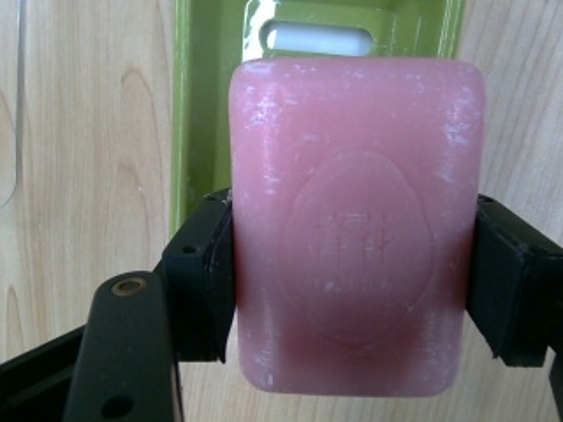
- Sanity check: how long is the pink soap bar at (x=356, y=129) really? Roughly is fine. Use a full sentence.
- The true length of the pink soap bar at (x=356, y=129), not its pixel size, is 0.07 m.
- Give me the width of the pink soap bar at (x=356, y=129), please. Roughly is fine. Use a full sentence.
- Side to side, the width of the pink soap bar at (x=356, y=129) is about 0.05 m.
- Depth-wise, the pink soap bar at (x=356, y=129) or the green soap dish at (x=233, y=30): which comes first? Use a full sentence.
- In the comparison between the pink soap bar at (x=356, y=129) and the green soap dish at (x=233, y=30), the closer to the camera is the pink soap bar.
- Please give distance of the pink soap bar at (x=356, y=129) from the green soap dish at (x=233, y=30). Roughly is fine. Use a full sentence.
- Between the pink soap bar at (x=356, y=129) and the green soap dish at (x=233, y=30), the distance is 0.10 m.
